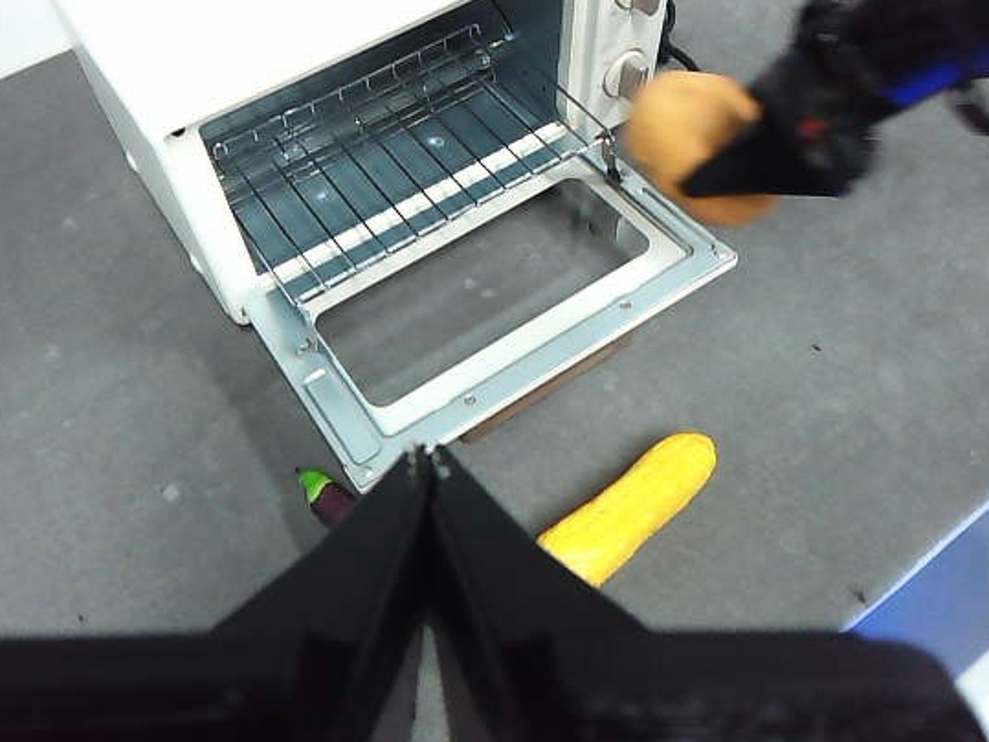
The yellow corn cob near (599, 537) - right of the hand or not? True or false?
True
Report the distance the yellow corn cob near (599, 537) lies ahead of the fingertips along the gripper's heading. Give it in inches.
10.8
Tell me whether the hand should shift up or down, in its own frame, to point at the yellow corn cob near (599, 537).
down
